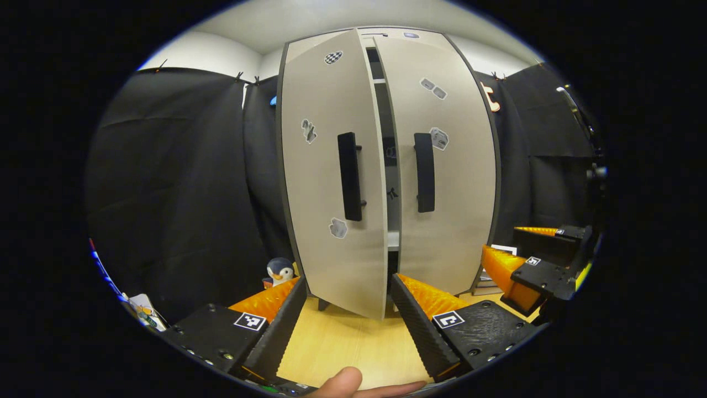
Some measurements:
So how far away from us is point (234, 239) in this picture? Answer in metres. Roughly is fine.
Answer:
0.73 metres
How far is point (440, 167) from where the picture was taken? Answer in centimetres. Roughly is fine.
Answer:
28 centimetres
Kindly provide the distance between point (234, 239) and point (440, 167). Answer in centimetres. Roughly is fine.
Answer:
93 centimetres
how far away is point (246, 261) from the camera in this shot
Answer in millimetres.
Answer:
784 millimetres
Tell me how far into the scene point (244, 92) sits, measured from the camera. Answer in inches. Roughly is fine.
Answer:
29 inches
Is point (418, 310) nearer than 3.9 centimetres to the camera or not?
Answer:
nope
